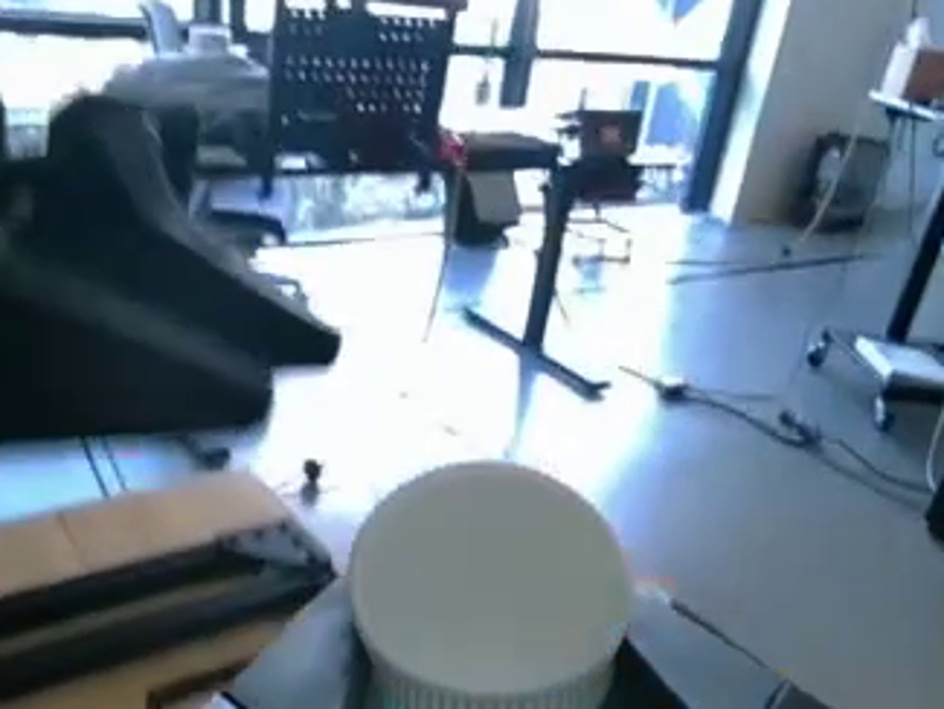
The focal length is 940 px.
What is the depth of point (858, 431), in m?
3.096
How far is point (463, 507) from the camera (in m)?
0.097
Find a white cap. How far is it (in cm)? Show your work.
Pixel: (486, 562)
Edge pixels: (355, 604), (631, 604)
Span in the image = 631 - 355 = 276 px
Real span ≈ 2.6 cm
Depth = focal length · real span / span in the image = 940 · 2.6 / 276 = 8.9 cm
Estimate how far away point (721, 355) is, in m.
3.553
